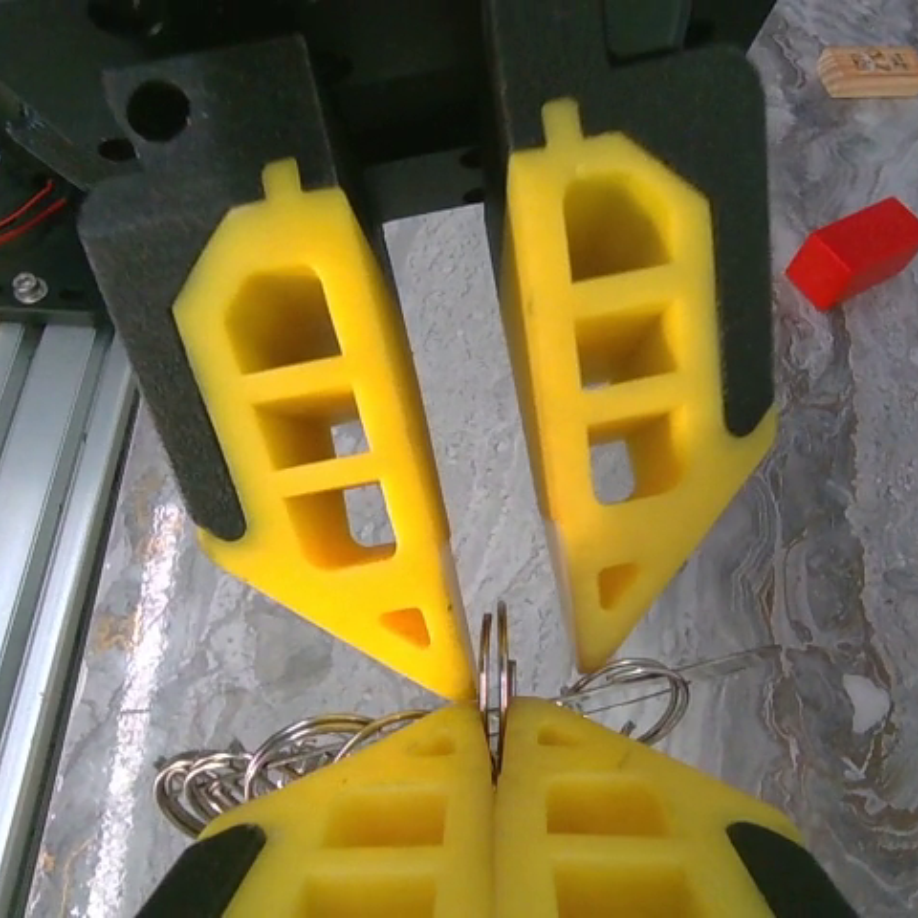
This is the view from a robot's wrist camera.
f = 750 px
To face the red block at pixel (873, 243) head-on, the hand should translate 18.7 centimeters to the right and 1.3 centimeters up.
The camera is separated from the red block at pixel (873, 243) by 35.9 centimeters.
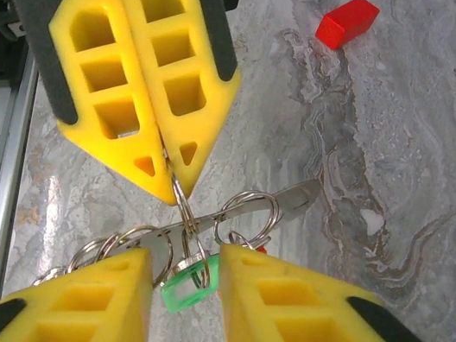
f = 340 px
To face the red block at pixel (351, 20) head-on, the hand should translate 17.9 centimeters to the right and 3.1 centimeters up.
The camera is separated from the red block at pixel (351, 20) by 35.5 centimeters.
